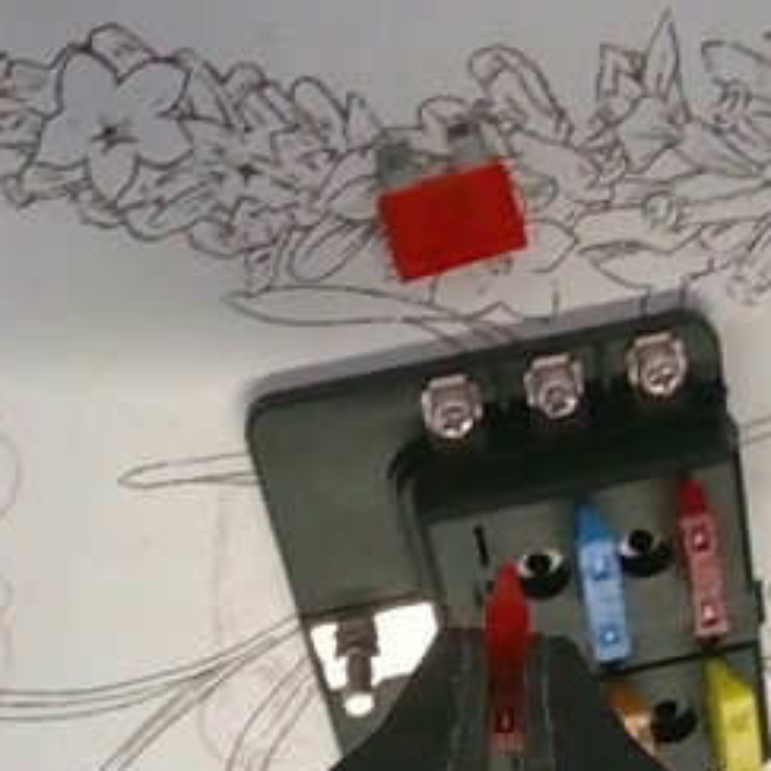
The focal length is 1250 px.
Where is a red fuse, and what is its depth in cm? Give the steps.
Pixel: (455, 217)
Edge pixels: (382, 216), (510, 179)
Span in the image = √((510 − 382)² + (216 − 179)²) = 133 px
Real span ≈ 1.8 cm
Distance = focal length × real span / span in the image = 1250 × 1.8 / 133 = 16.9 cm
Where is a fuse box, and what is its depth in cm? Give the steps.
Pixel: (569, 458)
Edge pixels: (305, 622), (746, 549)
Span in the image = √((746 − 305)² + (622 − 549)²) = 447 px
Real span ≈ 6.9 cm
Distance = focal length × real span / span in the image = 1250 × 6.9 / 447 = 19.3 cm
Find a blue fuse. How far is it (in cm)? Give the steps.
Pixel: (598, 553)
Edge pixels: (590, 504), (612, 661)
Span in the image = √((612 − 590)² + (661 − 504)²) = 159 px
Real span ≈ 2.4 cm
Distance = focal length × real span / span in the image = 1250 × 2.4 / 159 = 18.9 cm
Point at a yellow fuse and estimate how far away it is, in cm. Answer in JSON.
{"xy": [731, 702], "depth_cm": 18.8}
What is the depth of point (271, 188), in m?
0.170
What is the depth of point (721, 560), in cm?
18.4
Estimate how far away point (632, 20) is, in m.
0.166
